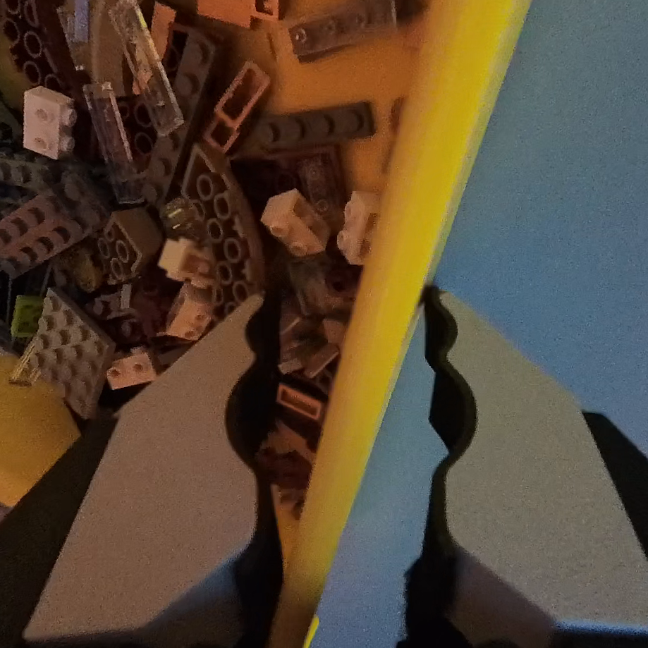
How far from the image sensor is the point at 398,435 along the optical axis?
0.594 ft

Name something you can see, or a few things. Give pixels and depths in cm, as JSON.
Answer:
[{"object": "yellow bin", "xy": [452, 109], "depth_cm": 7.7}]

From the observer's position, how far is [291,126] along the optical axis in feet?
0.482

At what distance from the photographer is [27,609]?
0.217 ft

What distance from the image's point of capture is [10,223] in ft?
0.575

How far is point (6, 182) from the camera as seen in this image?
18.1 cm

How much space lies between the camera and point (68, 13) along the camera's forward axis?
0.533 ft

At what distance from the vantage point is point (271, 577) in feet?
0.258
